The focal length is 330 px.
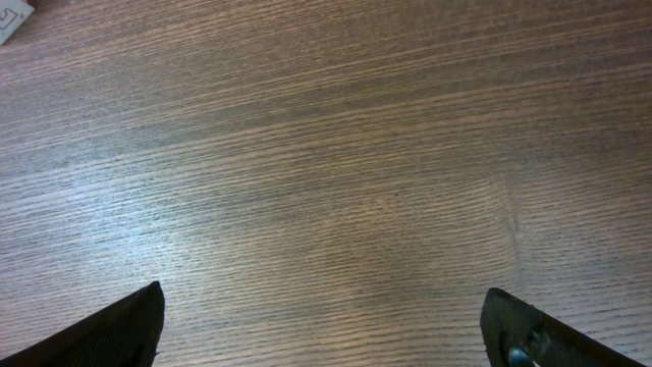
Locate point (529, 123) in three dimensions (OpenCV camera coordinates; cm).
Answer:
(10.3, -2.9, 16.3)

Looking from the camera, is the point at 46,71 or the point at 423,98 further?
the point at 46,71

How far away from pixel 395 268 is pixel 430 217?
1.21 inches

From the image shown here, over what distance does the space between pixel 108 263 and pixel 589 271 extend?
0.245 metres

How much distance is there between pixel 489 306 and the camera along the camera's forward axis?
9.1cm

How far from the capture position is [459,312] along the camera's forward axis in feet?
0.526

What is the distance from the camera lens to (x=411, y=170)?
167mm

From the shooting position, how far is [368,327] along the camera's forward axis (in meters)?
0.164

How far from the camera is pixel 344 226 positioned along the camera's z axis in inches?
6.62

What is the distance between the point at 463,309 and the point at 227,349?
0.120 metres

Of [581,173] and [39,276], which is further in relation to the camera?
[39,276]

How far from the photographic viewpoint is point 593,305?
6.10 inches

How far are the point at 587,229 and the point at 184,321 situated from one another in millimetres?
206

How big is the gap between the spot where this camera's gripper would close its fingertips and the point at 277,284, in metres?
0.080

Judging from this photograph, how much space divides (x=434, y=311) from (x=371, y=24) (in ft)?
0.492

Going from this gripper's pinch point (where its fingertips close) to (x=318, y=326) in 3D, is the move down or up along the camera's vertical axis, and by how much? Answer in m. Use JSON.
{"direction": "down", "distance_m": 0.038}

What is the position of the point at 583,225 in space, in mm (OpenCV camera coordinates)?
(126, 21, 158)

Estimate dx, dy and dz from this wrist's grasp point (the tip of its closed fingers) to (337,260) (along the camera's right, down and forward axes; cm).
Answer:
(0.8, 0.5, 7.3)

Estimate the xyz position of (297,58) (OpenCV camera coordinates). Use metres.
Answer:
(-0.013, -0.066, 0.177)

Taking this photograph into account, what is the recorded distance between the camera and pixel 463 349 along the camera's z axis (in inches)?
6.26

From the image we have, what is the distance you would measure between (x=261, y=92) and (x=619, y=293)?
20.1 cm

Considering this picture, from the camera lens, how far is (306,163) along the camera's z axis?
0.172 m

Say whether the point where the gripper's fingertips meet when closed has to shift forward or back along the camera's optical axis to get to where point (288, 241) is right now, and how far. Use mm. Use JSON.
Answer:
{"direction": "forward", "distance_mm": 75}

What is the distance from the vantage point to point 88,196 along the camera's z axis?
0.182 meters
